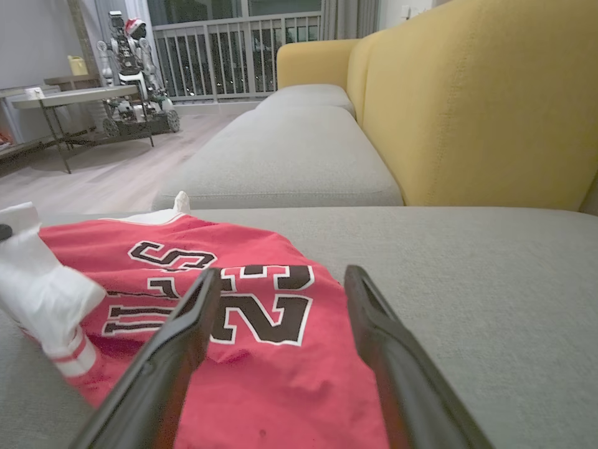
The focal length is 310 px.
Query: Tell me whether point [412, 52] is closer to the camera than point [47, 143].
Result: yep
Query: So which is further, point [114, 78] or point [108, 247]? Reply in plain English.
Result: I think point [114, 78].
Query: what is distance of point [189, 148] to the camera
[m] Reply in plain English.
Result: Roughly 2.38 m from the viewpoint.
